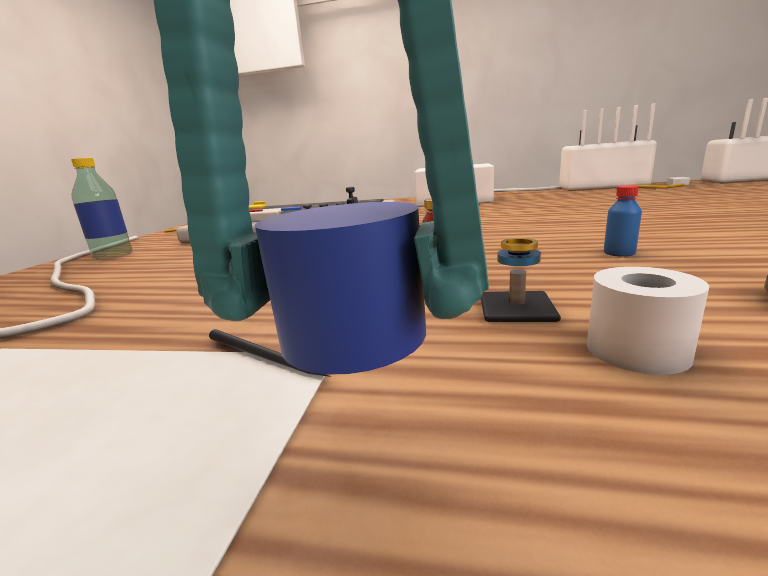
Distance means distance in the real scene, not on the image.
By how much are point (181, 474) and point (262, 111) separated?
2.878 metres

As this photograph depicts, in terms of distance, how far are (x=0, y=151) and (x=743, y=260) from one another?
252.1 centimetres

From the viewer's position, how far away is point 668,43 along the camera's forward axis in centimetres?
218.0

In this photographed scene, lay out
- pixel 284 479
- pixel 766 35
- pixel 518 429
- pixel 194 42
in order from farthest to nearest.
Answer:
1. pixel 766 35
2. pixel 518 429
3. pixel 284 479
4. pixel 194 42

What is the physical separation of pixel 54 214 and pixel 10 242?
0.810 ft

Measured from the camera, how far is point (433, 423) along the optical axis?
30.6 centimetres

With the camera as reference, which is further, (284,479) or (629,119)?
(629,119)

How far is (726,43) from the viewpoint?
2.137 metres

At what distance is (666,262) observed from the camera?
636 mm

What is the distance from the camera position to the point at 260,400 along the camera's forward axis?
350 mm

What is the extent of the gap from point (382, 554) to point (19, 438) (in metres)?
0.332

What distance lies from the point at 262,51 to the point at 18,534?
268.5cm

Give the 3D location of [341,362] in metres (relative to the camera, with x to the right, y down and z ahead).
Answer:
(-0.022, 0.038, 0.192)

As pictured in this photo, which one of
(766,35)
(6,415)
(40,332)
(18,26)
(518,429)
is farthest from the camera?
(766,35)

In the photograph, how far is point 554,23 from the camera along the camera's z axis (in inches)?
88.13

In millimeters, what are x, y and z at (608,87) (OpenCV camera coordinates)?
(1358, -1213, 2300)

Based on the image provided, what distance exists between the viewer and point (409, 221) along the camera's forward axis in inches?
7.51

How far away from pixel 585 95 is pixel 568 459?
8.813 feet

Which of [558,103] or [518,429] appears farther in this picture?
[558,103]

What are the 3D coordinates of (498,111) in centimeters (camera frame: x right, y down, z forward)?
(73.6, -113.4, 244.2)

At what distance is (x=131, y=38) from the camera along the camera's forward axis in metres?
2.323

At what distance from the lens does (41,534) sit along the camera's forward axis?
0.234m

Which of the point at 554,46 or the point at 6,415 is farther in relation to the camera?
the point at 554,46
